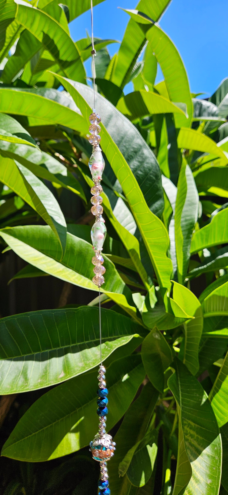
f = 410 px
- depth of the large green leaf seen at (133, 196): 404 mm.
- farther of the surface at (175, 91) and the clear nylon string seen at (100, 320): The surface at (175, 91).
- camera-to-surface at (92, 350) distance: 385 mm.
- the surface at (143, 298) distance to camera: 458 mm.
- the surface at (214, 239) distance from viewpoint: 464 mm.
- 3D distance between the large green leaf seen at (133, 196) and the clear nylon string seen at (100, 320): 126 mm.
